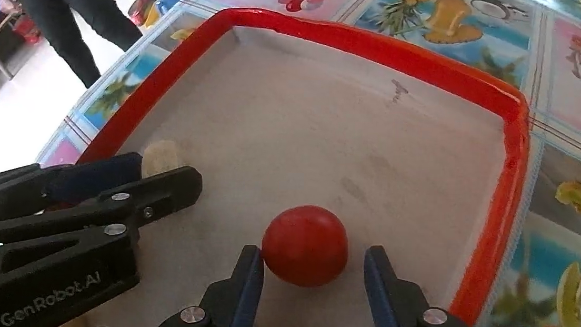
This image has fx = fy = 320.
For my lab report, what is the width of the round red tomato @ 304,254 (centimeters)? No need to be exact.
Something like 3 cm.

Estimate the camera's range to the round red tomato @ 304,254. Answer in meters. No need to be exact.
Around 0.11 m.

